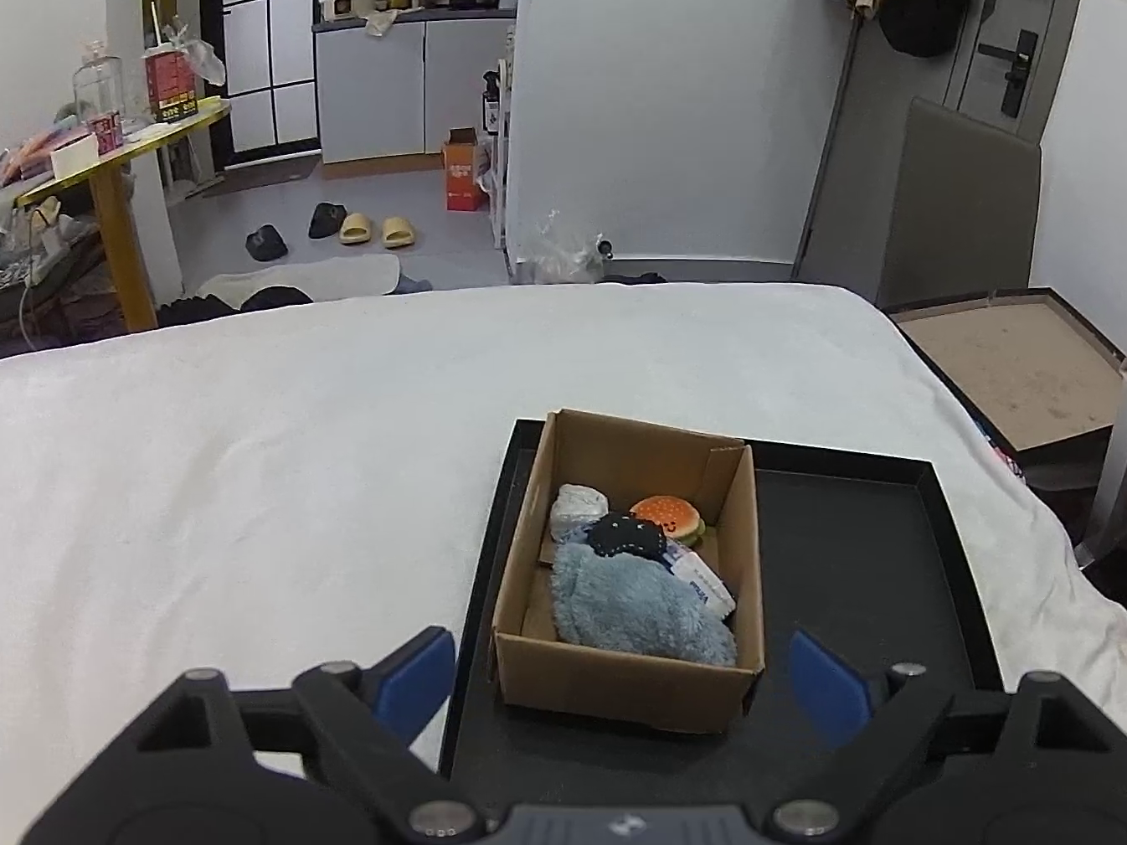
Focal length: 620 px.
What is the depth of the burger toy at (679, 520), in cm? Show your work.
Actual span ≈ 5.3 cm
Opposite edges: (645, 499), (703, 535)
Apparent span = sqrt((703 - 645)^2 + (535 - 499)^2) = 68 px
Depth = focal length * actual span / apparent span = 620 * 5.3 / 68 = 48.3 cm
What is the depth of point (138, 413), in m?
0.548
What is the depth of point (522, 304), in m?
0.761
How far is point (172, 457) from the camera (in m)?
0.509
